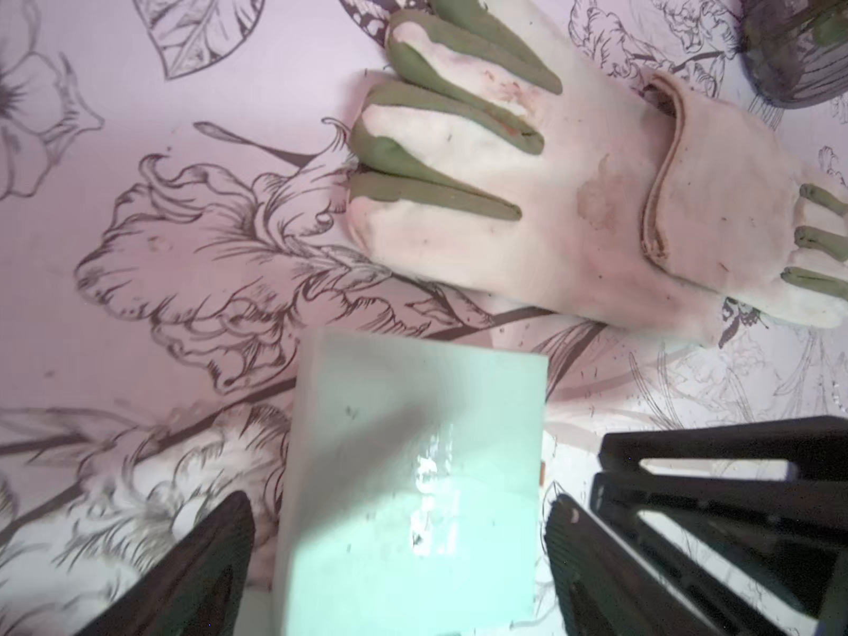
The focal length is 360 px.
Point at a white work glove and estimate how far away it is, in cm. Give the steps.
Pixel: (527, 153)
Endpoints: (519, 300), (581, 54)
Size in the image = √((581 − 519)² + (300 − 54)²) = 254 px
Real size ≈ 13.0 cm
Depth = focal length × real size ÷ size in the image = 360 × 13.0 ÷ 254 = 18.4 cm
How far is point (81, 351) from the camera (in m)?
0.11
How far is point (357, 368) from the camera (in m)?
0.11
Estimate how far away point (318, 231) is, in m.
0.14
